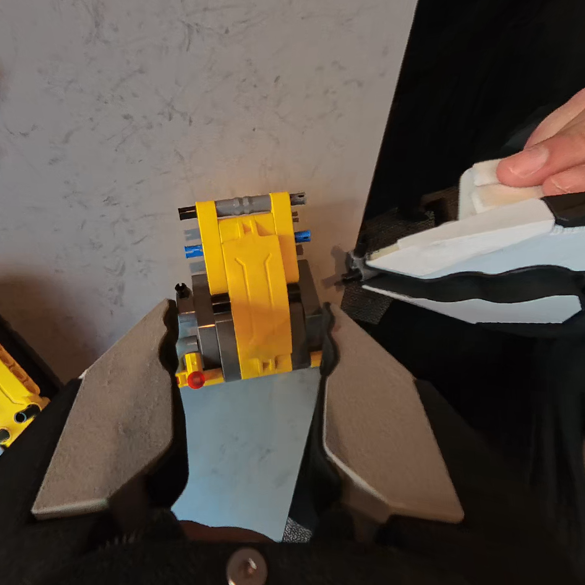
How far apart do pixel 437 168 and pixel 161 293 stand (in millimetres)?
425

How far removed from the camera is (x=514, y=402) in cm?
33.3

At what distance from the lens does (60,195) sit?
155 mm

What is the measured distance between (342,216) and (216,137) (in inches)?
2.80

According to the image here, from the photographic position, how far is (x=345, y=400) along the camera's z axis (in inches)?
3.29

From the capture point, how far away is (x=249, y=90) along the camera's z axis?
0.562 feet

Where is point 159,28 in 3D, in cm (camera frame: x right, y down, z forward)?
(-6.3, -11.9, 16.6)

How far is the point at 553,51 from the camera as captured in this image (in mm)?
370

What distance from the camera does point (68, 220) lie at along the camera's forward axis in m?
0.155

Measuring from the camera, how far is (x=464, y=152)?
0.430 metres

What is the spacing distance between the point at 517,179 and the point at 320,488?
150 mm

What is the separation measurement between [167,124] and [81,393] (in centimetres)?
13.6

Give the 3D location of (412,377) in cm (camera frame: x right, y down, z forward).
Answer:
(3.2, 2.4, 9.5)

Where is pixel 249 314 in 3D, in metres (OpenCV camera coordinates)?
(-0.018, 0.010, 0.133)

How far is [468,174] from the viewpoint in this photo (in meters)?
0.176

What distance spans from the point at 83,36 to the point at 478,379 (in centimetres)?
38.7

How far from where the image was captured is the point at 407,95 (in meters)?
0.506
